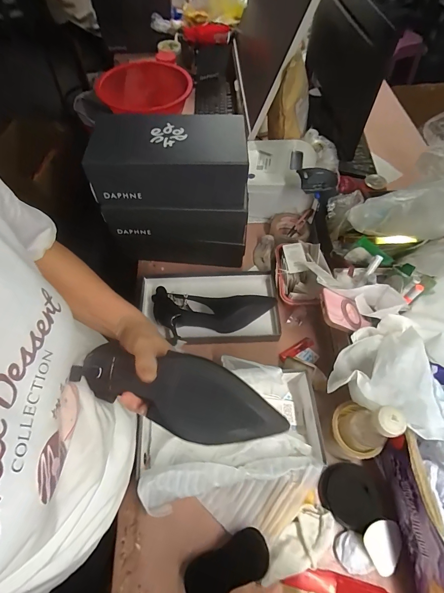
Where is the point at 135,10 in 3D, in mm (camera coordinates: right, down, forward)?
(-294, -973, 1079)

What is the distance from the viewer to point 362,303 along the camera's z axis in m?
0.594

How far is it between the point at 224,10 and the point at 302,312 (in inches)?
45.51

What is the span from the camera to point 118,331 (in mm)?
400

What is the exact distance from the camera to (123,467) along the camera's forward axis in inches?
16.57

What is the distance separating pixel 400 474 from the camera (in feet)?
1.634

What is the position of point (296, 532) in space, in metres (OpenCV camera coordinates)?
(0.120, 0.379, 0.509)

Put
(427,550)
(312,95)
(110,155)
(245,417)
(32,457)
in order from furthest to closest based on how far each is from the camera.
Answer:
(312,95) → (110,155) → (427,550) → (245,417) → (32,457)

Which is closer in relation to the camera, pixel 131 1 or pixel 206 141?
pixel 206 141

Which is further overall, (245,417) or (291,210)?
(291,210)

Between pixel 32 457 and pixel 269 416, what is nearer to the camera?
pixel 32 457

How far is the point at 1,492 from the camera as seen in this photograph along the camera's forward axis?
0.218 m

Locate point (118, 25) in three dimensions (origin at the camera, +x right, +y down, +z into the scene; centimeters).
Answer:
(-37.6, -98.5, 115.3)

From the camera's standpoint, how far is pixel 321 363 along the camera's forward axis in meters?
0.672

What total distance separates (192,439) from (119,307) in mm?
186

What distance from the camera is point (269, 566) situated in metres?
0.477

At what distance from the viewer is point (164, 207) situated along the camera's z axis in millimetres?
635

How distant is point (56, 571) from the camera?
362 mm

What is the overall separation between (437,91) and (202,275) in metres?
1.706

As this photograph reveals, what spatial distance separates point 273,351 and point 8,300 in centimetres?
54.5

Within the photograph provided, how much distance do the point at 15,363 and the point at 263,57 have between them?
4.005ft

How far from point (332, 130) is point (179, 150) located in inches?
24.37

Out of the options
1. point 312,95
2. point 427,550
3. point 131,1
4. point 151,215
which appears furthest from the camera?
point 131,1
